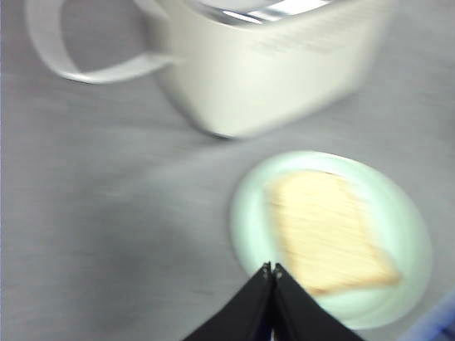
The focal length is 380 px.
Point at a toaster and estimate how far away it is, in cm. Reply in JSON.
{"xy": [266, 58], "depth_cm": 36.0}
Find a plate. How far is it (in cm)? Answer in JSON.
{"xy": [398, 225], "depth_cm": 44.2}
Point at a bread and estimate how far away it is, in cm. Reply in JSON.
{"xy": [328, 236], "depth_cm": 41.9}
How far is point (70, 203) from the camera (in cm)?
40.4
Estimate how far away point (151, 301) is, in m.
0.370
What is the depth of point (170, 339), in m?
0.356
